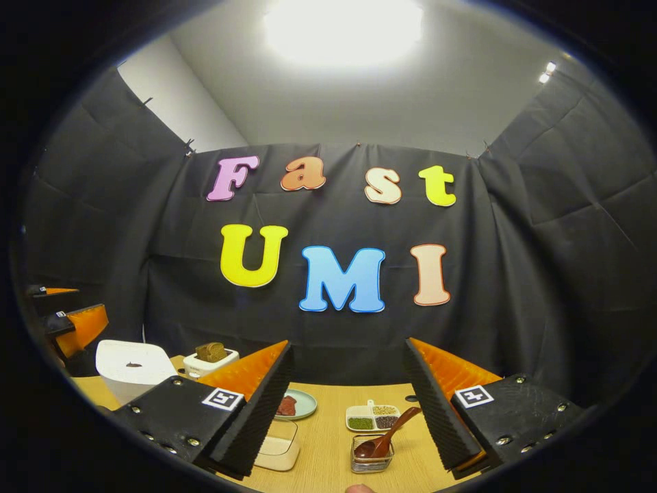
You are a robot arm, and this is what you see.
Looking through the camera, the spot at (369,127) is about 217.9 cm away.
The distance from the camera to the greenish plate at (298,405) is 52.1 cm.
Of the spot at (488,251) and the spot at (254,207), the lower depth value goes to the spot at (488,251).
Between the spot at (342,171) and the spot at (501,325), the one lying at greater depth is the spot at (342,171).
The vector from the spot at (369,127) to the greenish plate at (298,405) has a length of 275.9 cm.
